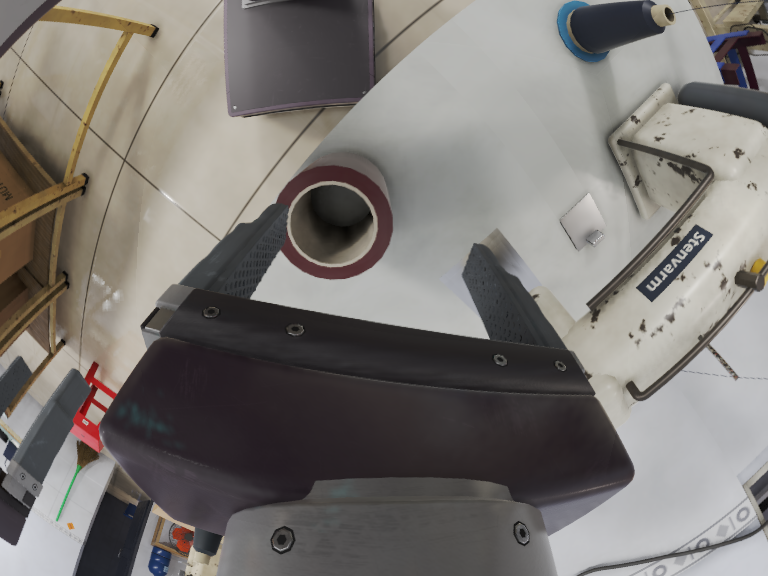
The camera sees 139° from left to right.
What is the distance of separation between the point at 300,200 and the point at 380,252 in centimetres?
9.0

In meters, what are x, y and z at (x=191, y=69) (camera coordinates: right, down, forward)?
(-0.670, -0.761, 0.767)

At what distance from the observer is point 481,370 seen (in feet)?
0.23

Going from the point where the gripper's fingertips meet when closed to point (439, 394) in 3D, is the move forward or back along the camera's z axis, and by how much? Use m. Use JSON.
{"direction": "back", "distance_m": 0.123}

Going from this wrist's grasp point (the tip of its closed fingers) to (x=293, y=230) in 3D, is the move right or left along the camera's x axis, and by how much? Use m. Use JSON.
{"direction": "left", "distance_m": 0.077}

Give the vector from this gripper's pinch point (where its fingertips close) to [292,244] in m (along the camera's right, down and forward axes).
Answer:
(-0.077, -0.010, 0.083)

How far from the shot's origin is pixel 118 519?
10.052 ft

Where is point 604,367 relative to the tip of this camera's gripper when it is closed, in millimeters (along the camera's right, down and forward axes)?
(176, 90, 17)

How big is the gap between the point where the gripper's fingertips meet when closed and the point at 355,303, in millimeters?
243

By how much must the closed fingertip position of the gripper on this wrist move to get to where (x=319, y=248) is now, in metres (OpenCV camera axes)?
(-0.059, -0.010, 0.114)

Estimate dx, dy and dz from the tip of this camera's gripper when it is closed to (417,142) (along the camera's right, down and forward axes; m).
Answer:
(0.039, -0.130, 0.132)

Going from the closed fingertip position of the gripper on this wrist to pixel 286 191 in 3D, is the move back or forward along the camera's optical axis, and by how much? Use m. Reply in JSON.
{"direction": "forward", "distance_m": 0.058}

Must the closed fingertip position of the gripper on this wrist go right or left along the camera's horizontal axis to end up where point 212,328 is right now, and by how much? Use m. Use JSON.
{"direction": "left", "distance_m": 0.035}

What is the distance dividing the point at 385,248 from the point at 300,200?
3.62 inches

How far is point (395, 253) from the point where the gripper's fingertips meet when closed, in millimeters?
201

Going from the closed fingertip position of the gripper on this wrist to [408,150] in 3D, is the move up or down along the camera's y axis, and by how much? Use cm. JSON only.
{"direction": "up", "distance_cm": 12.2}

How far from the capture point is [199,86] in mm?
806

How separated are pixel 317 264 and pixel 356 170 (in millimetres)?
90

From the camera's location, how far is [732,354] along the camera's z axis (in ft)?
1.35

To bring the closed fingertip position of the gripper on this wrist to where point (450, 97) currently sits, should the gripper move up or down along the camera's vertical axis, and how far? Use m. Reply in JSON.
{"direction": "up", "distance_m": 0.176}
